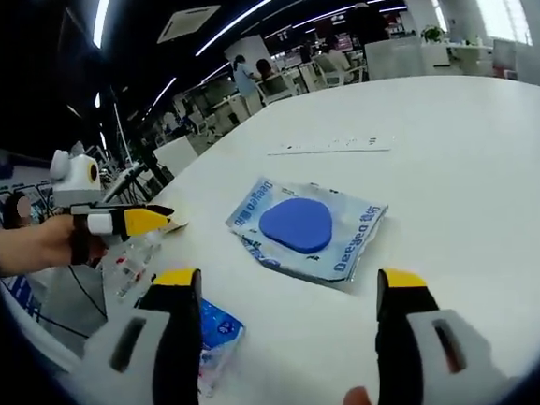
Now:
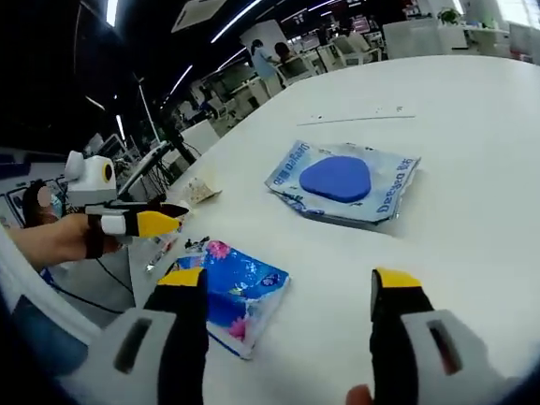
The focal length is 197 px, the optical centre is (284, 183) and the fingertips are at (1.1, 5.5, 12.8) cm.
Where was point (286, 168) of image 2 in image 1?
[248, 208]
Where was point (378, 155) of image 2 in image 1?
[343, 199]
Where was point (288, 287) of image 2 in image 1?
[242, 338]
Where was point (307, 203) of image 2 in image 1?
[264, 251]
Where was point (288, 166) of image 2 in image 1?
[250, 205]
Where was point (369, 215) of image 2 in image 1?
[325, 272]
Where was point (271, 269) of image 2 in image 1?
[227, 317]
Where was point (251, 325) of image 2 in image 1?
[208, 369]
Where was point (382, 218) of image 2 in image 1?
[337, 278]
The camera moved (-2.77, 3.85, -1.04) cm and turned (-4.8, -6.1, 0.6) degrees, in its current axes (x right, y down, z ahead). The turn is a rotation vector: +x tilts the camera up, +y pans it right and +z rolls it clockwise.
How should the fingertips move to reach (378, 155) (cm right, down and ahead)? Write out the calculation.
In image 1: (343, 199)
Lens distortion: too large to triangulate
Depth by eye ≈ 24.2 cm
Right of the camera ≈ 12.6 cm
Down from the camera ≈ -3.7 cm
From the fingertips = (right, down, depth) - fingertips = (12.6, -3.7, 24.2) - (1.1, 5.5, 12.8) = (11.5, -9.2, 11.4) cm
Is that point where the fingertips would close? no
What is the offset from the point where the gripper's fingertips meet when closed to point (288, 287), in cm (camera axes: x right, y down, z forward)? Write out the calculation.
In image 1: (242, 338)
Lens distortion: too large to triangulate
Depth by eye ≈ 17.9 cm
Right of the camera ≈ 0.4 cm
Down from the camera ≈ 10.6 cm
From the fingertips = (right, down, depth) - fingertips = (0.4, 10.6, 17.9) - (1.1, 5.5, 12.8) = (-0.7, 5.1, 5.1) cm
Is that point where the fingertips would close? no
